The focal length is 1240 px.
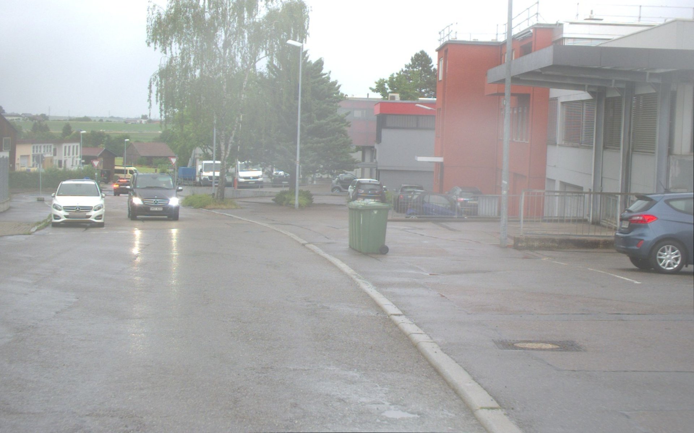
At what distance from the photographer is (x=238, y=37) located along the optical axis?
6643 centimetres

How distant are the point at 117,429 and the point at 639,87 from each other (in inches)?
1363

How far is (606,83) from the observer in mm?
40273

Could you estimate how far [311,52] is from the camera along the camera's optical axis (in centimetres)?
6444

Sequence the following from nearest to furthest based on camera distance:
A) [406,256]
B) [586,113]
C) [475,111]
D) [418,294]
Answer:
[418,294], [406,256], [586,113], [475,111]

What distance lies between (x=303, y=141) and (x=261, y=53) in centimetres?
516

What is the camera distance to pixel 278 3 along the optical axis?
6600 cm

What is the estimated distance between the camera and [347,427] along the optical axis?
8057 mm

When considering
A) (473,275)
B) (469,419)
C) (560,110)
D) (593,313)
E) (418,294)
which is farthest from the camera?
(560,110)

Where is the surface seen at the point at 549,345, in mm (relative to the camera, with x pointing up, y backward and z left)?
(-1266, -11795, -1953)

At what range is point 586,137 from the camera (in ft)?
168

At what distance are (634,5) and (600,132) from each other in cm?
1166

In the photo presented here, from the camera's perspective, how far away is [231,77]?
6493 cm

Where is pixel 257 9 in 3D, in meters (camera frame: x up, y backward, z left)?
(10.44, -64.09, 4.49)

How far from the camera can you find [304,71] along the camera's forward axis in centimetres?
6630

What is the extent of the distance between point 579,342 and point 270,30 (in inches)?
2100

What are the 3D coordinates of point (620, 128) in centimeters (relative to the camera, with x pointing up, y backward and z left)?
(301, -4452, -991)

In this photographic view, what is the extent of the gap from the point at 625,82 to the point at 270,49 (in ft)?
91.8

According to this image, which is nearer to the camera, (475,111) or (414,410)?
(414,410)

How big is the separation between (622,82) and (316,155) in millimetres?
28272

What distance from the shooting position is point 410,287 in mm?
17972

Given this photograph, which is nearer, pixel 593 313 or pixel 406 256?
pixel 593 313

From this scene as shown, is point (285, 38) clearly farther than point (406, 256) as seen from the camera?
Yes
